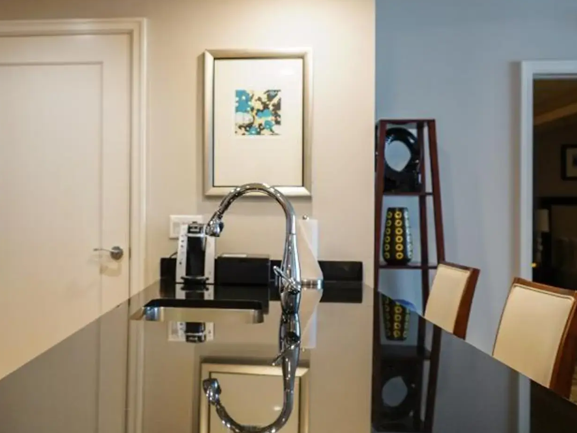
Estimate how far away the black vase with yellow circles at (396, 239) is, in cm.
342.2
